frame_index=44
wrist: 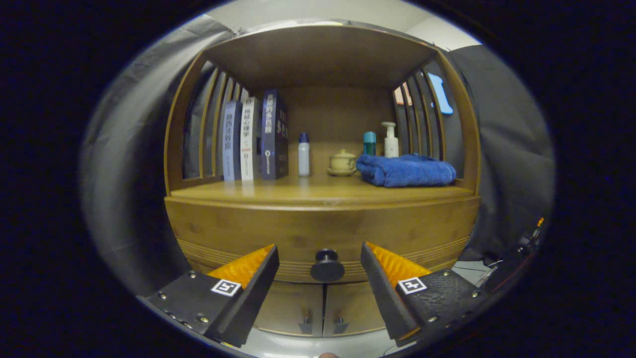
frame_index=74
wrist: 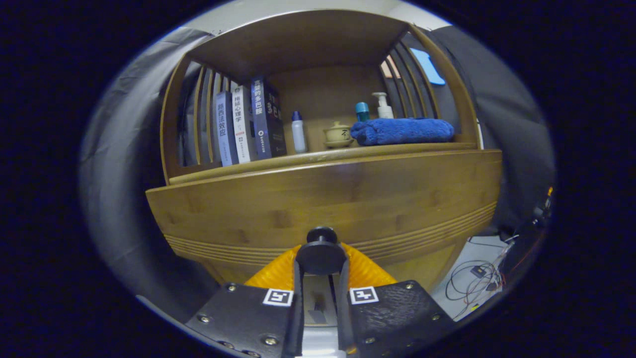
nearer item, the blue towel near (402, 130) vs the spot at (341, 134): the blue towel near (402, 130)
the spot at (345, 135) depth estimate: 422 mm
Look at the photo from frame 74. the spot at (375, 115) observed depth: 504 mm
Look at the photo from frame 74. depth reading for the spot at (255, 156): 408 mm
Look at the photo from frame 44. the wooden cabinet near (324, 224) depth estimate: 194 mm
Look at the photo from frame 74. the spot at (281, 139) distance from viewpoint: 487 mm
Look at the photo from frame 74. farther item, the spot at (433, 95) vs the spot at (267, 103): the spot at (267, 103)
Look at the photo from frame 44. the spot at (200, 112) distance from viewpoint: 508 mm
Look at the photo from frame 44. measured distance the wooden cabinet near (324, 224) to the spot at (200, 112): 770 mm
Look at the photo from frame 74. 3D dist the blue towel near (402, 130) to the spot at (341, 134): 216 mm
